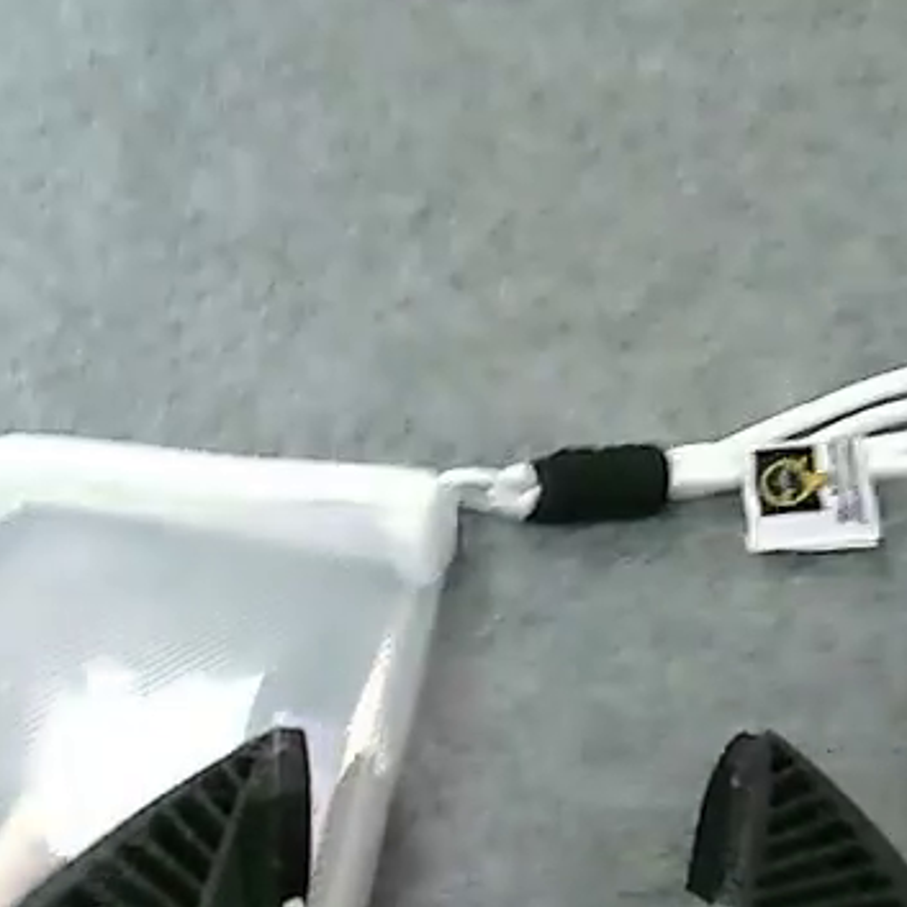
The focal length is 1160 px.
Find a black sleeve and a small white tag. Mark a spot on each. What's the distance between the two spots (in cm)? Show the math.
Black sleeve: at (605, 481), depth: about 25.9 cm
Small white tag: at (813, 497), depth: about 26.0 cm
Gap across the image: about 4.6 cm
Depth gap = 26.0 - 25.9 = 0.1 cm
Distance = sqrt(gap across the image^2 + depth gap^2) = sqrt(4.6^2 + 0.1^2) = 4.6 cm
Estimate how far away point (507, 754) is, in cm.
23.8
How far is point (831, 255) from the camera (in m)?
0.298
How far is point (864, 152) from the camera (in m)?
0.316
